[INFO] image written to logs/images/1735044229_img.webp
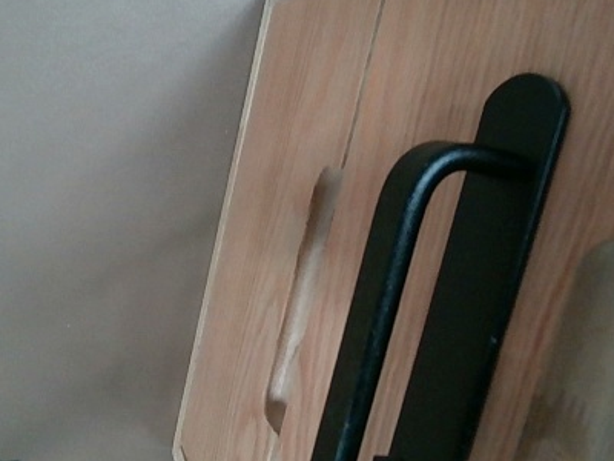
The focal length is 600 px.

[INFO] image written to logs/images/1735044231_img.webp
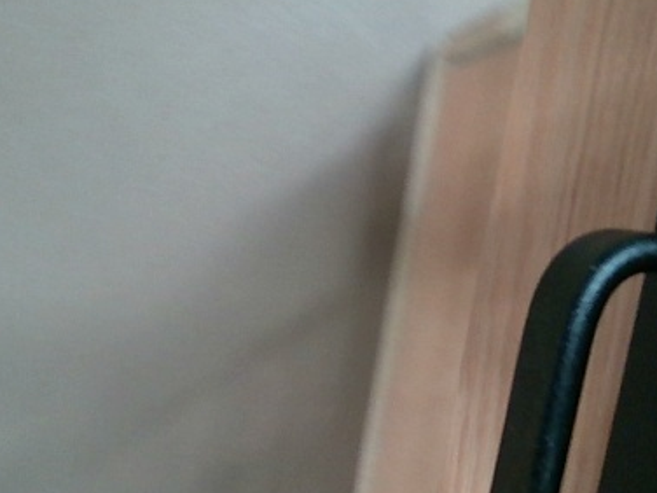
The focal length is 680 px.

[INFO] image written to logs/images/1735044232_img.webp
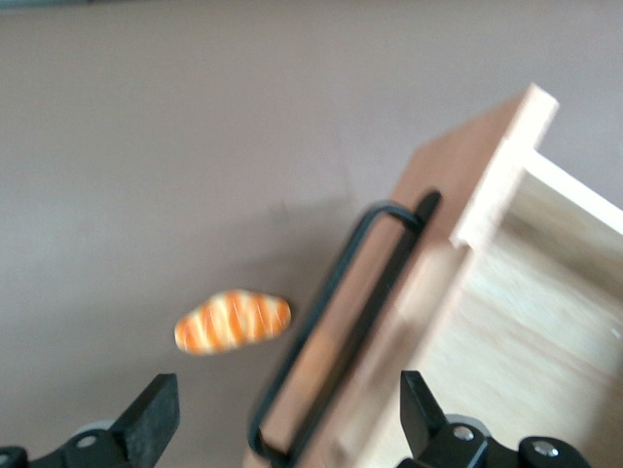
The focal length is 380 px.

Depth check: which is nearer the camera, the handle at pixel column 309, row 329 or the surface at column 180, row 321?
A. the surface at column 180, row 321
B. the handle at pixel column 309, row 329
B. the handle at pixel column 309, row 329
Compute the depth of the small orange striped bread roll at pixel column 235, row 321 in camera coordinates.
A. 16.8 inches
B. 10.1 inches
A. 16.8 inches
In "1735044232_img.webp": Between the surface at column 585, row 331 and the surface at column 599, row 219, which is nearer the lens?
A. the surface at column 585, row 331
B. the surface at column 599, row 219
B. the surface at column 599, row 219
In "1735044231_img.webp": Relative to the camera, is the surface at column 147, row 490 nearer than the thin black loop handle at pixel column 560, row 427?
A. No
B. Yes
A. No
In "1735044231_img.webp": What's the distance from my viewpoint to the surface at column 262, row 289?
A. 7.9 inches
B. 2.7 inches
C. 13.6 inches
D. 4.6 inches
C. 13.6 inches
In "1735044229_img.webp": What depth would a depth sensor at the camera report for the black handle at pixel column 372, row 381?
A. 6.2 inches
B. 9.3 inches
A. 6.2 inches
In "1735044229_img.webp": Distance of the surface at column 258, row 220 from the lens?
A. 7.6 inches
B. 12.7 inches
B. 12.7 inches
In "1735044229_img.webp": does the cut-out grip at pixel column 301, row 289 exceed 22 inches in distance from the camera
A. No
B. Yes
A. No
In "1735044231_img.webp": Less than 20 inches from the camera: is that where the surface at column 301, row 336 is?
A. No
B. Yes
B. Yes
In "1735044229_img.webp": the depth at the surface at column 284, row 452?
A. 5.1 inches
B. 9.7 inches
B. 9.7 inches
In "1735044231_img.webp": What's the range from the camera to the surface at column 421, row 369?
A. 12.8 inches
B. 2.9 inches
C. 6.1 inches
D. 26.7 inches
A. 12.8 inches
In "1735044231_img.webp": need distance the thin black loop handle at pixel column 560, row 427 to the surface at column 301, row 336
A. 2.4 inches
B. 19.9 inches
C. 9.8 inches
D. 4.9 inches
C. 9.8 inches
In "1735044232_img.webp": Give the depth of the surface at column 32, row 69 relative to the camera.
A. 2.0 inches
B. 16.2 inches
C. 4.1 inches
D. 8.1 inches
B. 16.2 inches
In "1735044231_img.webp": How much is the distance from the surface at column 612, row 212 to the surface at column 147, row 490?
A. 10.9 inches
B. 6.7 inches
A. 10.9 inches
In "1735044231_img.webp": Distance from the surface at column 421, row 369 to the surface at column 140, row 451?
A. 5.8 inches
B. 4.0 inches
A. 5.8 inches
